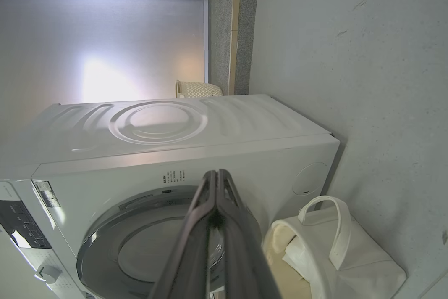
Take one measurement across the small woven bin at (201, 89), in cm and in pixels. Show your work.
Physical size ≈ 26.8 cm
Endpoints: (175, 89), (221, 89)
Apparent size = 221 - 175 = 46 px
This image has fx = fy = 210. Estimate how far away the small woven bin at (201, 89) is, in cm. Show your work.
Distance = focal length × physical size / apparent size = 210 × 26.8 / 46 = 122.3 cm
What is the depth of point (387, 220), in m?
0.466
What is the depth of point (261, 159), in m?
0.508
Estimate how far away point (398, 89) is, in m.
0.424
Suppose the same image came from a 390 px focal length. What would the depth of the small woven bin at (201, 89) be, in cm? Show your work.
Distance = focal length × physical size / apparent size = 390 × 26.8 / 46 = 227.2 cm
